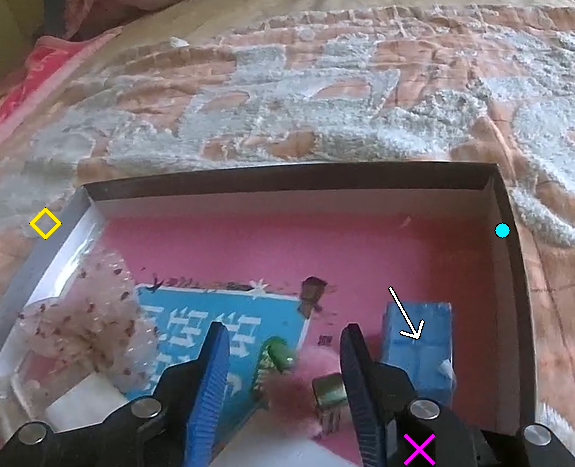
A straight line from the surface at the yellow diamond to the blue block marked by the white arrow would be 0.351 m long.
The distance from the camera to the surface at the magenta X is 0.064 m.
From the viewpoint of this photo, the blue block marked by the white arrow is 0.145 m away.
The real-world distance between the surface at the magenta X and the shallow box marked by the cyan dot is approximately 0.137 m.
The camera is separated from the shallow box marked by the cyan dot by 0.168 m.
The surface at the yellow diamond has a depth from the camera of 0.331 m.
